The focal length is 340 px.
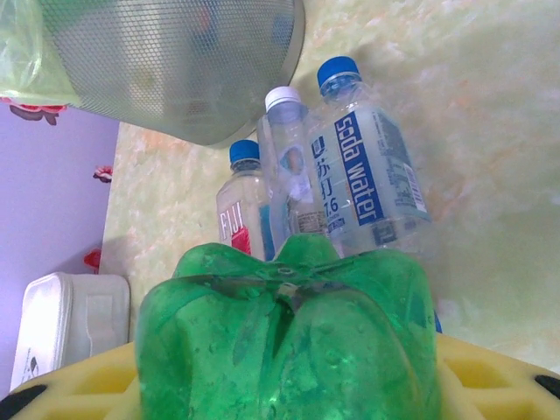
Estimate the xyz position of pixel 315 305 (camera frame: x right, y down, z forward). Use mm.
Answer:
(6, 17, 60)

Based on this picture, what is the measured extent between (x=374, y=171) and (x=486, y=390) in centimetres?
15.6

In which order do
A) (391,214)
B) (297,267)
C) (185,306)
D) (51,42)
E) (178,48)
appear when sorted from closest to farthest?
(185,306)
(297,267)
(391,214)
(51,42)
(178,48)

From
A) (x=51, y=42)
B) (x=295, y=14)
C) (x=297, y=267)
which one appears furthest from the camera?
(x=295, y=14)

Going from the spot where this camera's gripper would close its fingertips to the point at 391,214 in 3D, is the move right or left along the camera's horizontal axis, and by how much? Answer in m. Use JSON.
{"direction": "right", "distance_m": 0.060}

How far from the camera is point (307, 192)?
0.796ft

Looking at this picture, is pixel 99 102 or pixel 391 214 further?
pixel 99 102

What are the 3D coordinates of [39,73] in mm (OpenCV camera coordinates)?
(-167, -94, 232)

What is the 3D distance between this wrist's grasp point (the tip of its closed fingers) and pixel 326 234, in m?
0.141

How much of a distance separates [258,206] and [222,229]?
45 mm

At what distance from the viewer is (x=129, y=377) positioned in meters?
0.073

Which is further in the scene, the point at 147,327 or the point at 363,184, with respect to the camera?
the point at 363,184

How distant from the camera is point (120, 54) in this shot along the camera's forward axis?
0.246m

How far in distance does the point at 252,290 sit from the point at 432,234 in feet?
0.638

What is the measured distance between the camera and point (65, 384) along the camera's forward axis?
0.064 m

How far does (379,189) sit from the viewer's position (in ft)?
0.650

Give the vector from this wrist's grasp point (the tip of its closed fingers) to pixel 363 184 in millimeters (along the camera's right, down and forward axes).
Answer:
(47, -52, 112)

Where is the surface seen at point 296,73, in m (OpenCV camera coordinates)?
(0.014, -0.140, 0.347)

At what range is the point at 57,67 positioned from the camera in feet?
0.767

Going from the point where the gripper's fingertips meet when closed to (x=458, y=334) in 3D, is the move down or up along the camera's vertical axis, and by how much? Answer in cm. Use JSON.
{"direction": "down", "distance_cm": 4.0}

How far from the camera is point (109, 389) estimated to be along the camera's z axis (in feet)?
0.238

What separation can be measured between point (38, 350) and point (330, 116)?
1.678 feet

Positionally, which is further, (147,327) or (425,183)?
(425,183)

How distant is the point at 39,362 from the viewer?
1.506ft

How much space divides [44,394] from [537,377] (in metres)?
0.090

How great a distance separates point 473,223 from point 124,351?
20.8 cm

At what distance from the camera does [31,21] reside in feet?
0.660
